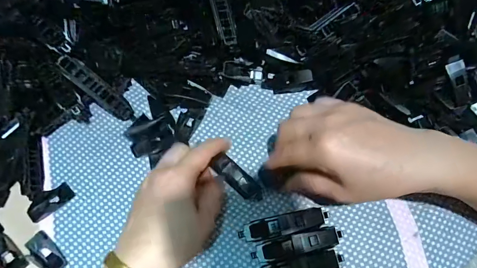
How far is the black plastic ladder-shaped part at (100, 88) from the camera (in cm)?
30.8
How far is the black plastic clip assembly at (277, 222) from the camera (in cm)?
29.1
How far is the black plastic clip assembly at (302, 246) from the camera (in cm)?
28.5
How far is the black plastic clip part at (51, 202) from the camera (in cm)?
30.6
